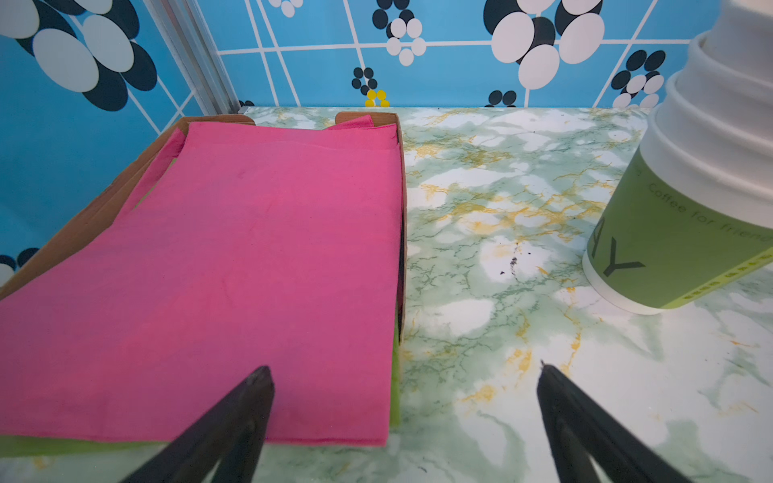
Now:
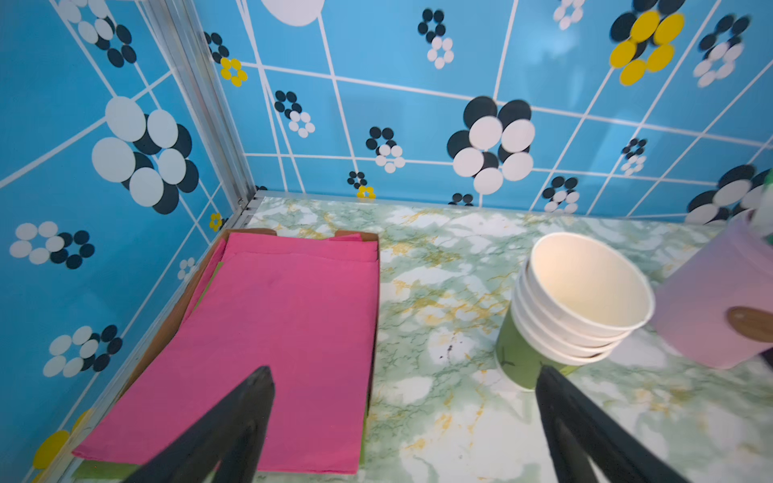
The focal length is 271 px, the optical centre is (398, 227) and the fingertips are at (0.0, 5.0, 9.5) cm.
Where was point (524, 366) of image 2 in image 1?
[663, 264]
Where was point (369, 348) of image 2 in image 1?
[395, 252]
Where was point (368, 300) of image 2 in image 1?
[389, 192]
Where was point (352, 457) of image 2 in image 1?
[380, 423]
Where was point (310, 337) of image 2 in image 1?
[302, 237]
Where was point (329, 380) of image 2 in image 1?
[332, 291]
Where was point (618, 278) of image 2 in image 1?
out of view
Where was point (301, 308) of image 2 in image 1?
[287, 202]
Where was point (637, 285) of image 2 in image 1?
out of view
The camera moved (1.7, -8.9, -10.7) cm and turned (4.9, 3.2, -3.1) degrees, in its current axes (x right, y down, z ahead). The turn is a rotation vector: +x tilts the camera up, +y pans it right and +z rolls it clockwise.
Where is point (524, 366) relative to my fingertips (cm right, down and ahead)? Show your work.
Same point in image 1: (663, 264)
Lens distortion: small
With the camera's turn undone = (663, 264) rotated by (-4.9, -3.2, 3.1) degrees = (636, 299)
Parallax in x = 636 - 524 = 112 px
Pixels from centre = 636 - 398 = 238 px
Depth = (focal length * move right - pixels from centre * move ahead) / parallax = (271 * 1.7 - 238 * (-10.7)) / 112 = (460.7 - (-2546.6)) / 112 = 3007.3 / 112 = 26.9 cm
Right of the camera: about 12.5 cm
Down from the camera: about 13.0 cm
From the fingertips = (right, down, depth) - fingertips = (12.5, 13.0, 26.9) - (0.0, 5.0, 9.5) = (12.5, 8.0, 17.4) cm
Would the fingertips close on that exact spot? no
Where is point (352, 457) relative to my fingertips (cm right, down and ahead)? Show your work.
Same point in image 1: (380, 423)
Lens distortion: small, but non-square pixels can throw off triangulation
Depth: about 20.3 cm
Right of the camera: about -3.5 cm
Down from the camera: about 16.2 cm
From the fingertips = (right, down, depth) - fingertips = (-3.5, 16.2, 20.3) - (0.0, 5.0, 9.5) = (-3.5, 11.2, 10.8) cm
Would the fingertips close on that exact spot? no
